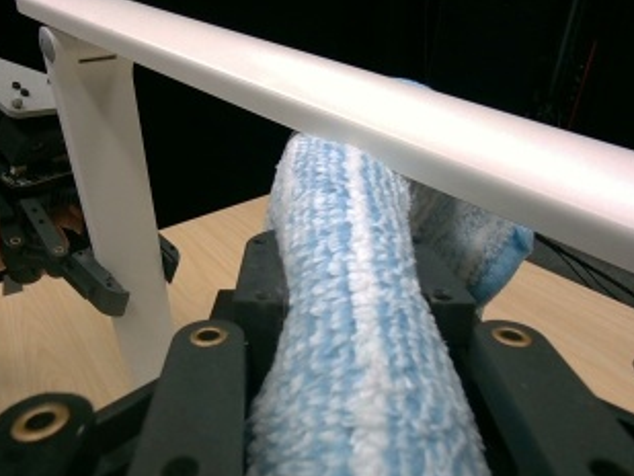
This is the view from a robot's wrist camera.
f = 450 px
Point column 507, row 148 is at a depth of 10.3 cm.
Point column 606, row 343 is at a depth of 45.6 cm.
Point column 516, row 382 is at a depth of 6.5 cm.
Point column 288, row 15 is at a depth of 144.1 cm.
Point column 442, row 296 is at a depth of 8.3 cm.
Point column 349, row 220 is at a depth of 8.5 cm.
